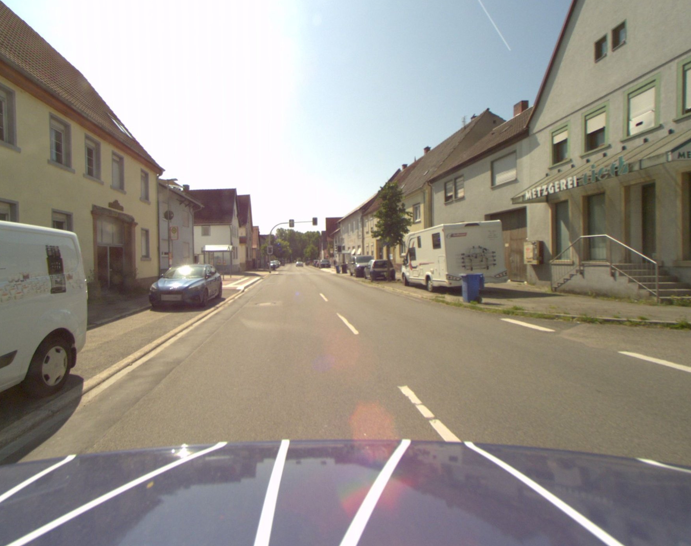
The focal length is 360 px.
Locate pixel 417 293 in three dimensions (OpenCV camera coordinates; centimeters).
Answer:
(302, 90, 1710)

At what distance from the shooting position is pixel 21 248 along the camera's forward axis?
10.7 feet

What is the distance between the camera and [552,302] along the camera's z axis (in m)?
12.8

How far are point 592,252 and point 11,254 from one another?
16.8 m

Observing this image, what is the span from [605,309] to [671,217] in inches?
129

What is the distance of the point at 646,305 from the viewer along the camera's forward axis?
427 inches

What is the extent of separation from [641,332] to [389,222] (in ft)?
50.3

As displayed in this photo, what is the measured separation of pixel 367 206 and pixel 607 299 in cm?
3887

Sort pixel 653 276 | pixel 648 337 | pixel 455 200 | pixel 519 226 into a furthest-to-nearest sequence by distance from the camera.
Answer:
pixel 455 200, pixel 519 226, pixel 653 276, pixel 648 337

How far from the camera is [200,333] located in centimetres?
804

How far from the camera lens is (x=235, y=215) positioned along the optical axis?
142 ft

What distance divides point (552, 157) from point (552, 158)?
6cm

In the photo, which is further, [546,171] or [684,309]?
[546,171]

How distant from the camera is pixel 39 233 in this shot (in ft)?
29.7

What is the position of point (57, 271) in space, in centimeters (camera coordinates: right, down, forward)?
(-352, -2, 381)

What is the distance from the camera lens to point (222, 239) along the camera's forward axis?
40.3m

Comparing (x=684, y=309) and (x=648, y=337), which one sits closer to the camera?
(x=648, y=337)

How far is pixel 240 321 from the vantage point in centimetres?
968

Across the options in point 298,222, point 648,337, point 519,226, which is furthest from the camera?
point 298,222

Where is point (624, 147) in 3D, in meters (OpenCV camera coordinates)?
(8.65, -4.03, 13.00)

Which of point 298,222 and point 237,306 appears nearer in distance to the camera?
point 237,306

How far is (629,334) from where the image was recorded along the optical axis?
8.26 meters

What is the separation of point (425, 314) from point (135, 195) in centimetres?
1390
